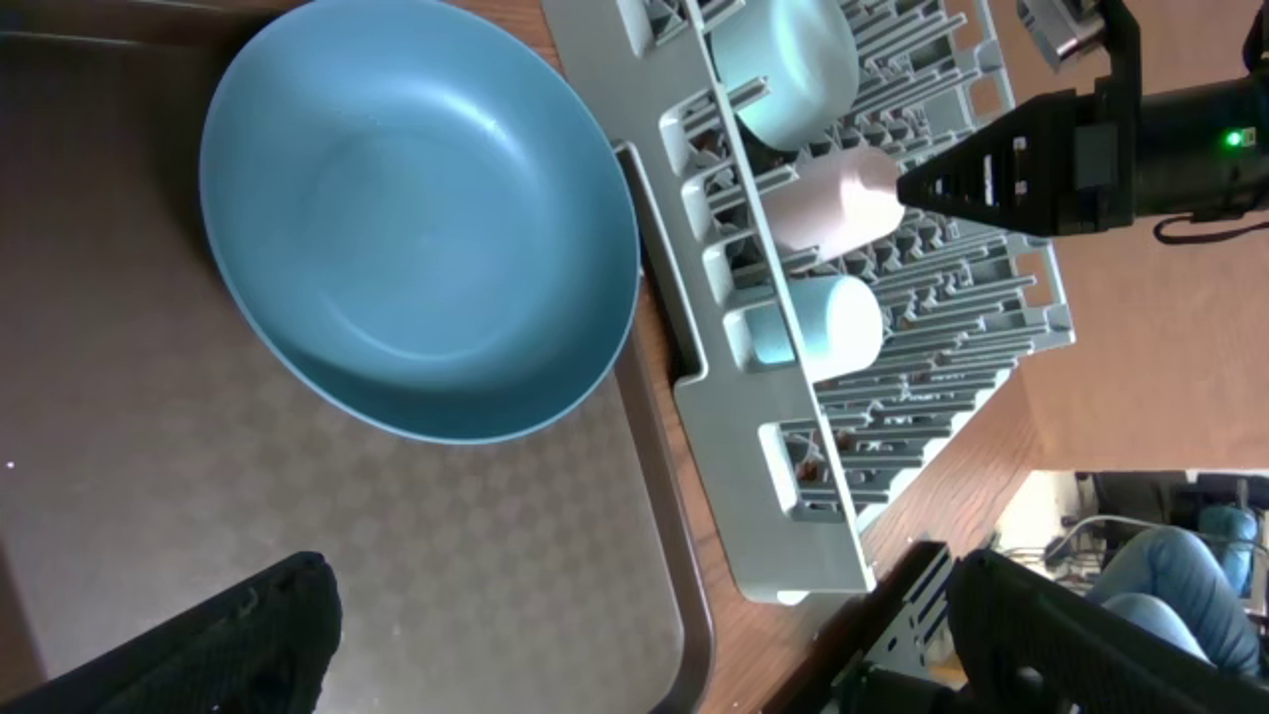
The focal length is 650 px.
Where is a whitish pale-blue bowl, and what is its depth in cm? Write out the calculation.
Pixel: (421, 211)
Edges: (207, 221), (635, 221)
Size in pixels = 635 - 207 = 428 px
Real size ≈ 19.8 cm
Distance = focal length * real size / size in pixels = 650 * 19.8 / 428 = 30.1 cm
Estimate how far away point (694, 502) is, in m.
0.425
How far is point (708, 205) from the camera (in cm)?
37.5
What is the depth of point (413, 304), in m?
0.313
